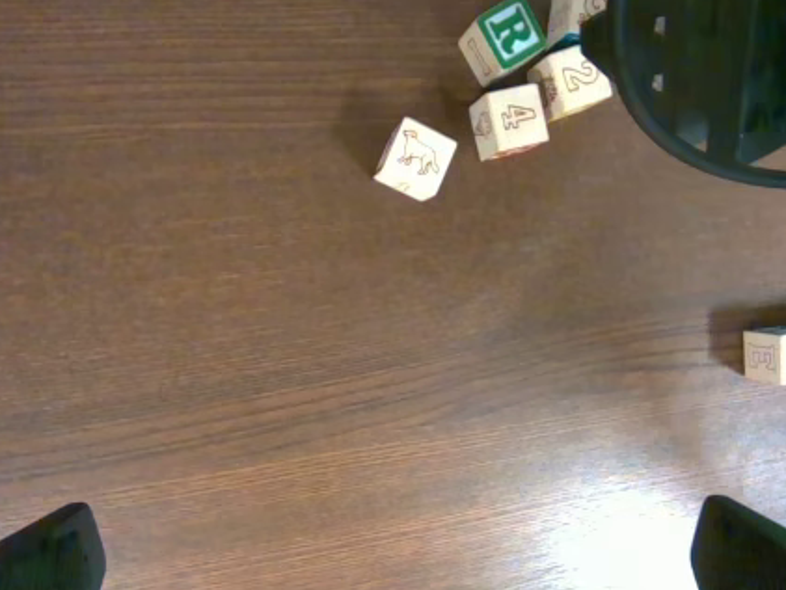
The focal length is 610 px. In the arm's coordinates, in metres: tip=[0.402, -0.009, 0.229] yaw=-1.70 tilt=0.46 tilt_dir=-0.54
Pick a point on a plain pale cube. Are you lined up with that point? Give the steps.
Plain pale cube: at (420, 151)
Where the gripper would land: (314, 364)
Gap right in the picture ~ 0.049 m
Gap up in the picture ~ 0.109 m
Picture right, in the arm's axes = (cos(yaw), sin(yaw)) = (cos(-1.70), sin(-1.70)) = (-0.129, -0.992)
Picture up, in the arm's axes = (-sin(yaw), cos(yaw)) = (0.992, -0.129)
Move = gap right * picture right + gap up * picture up = 0.049 * (-0.129, -0.992) + 0.109 * (0.992, -0.129) = (0.102, -0.063) m
Goal = tip + move = (0.402, -0.009) + (0.102, -0.063) = (0.504, -0.072) m
Length of the move = sqrt(0.102**2 + (-0.063)**2) = 0.120 m
Lined up (within 0.02 m)? 0.120 >= 0.02, so no
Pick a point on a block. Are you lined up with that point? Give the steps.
Block: at (501, 41)
Where the gripper would land: (314, 364)
Gap right in the picture ~ 0.091 m
Gap up in the picture ~ 0.168 m
Picture right, in the arm's axes = (cos(yaw), sin(yaw)) = (cos(-1.70), sin(-1.70)) = (-0.129, -0.992)
Picture up, in the arm's axes = (-sin(yaw), cos(yaw)) = (0.992, -0.129)
Move = gap right * picture right + gap up * picture up = 0.091 * (-0.129, -0.992) + 0.168 * (0.992, -0.129) = (0.155, -0.112) m
Goal = tip + move = (0.402, -0.009) + (0.155, -0.112) = (0.557, -0.121) m
Length of the move = sqrt(0.155**2 + (-0.112)**2) = 0.191 m
Lined up (within 0.02 m)? 0.191 >= 0.02, so no
